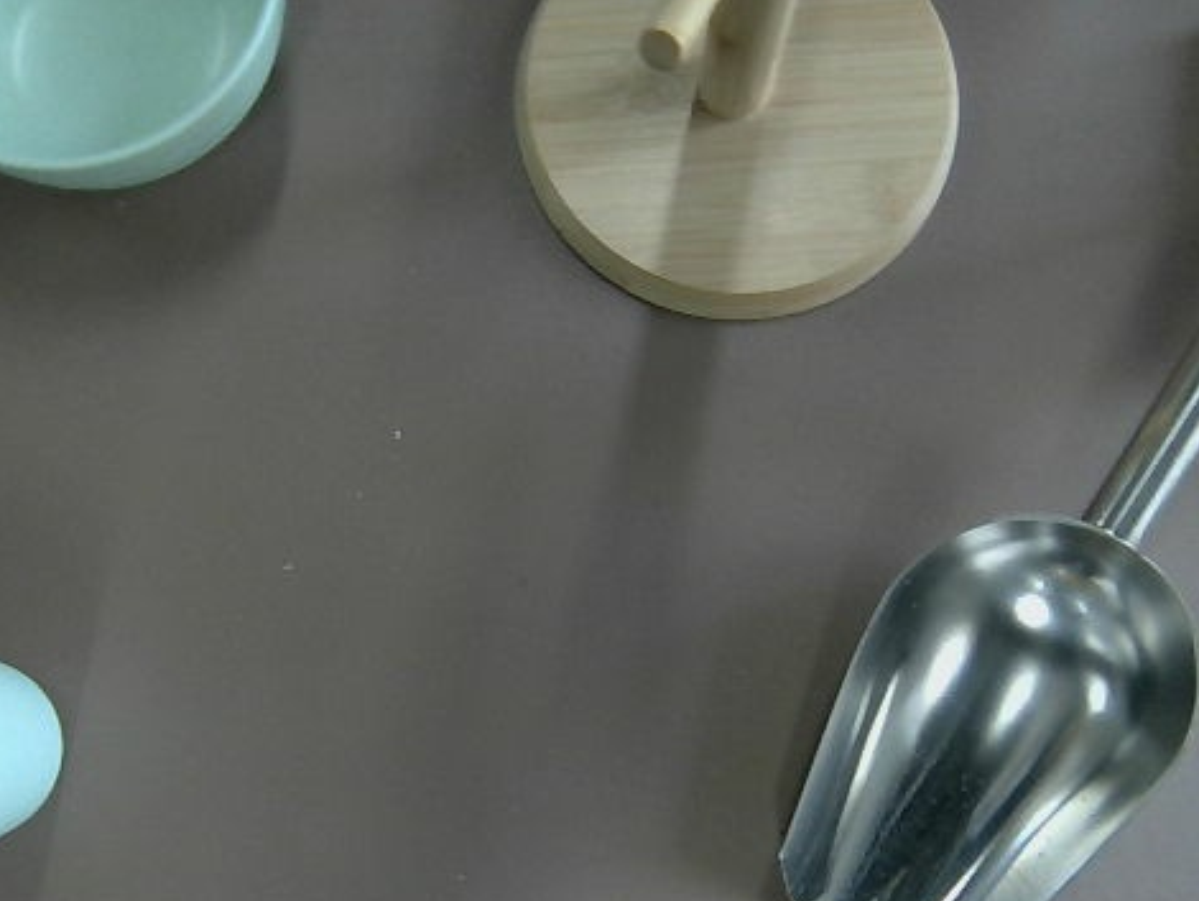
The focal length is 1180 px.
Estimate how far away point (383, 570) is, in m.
0.390
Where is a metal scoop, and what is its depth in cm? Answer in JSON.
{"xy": [1016, 695], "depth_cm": 36.0}
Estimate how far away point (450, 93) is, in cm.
40.7
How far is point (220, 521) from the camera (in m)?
0.391
